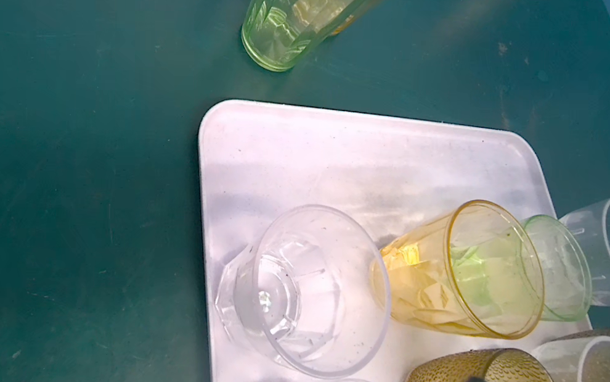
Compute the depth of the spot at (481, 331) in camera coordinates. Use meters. around 0.280 meters
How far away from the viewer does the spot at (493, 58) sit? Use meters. around 0.523 meters
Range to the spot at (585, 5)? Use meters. around 0.680 meters
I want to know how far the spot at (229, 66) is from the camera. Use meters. around 0.333 meters
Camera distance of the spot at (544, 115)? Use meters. around 0.539 meters
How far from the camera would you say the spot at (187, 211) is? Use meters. around 0.284 meters
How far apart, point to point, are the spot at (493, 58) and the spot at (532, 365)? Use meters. around 0.346 meters
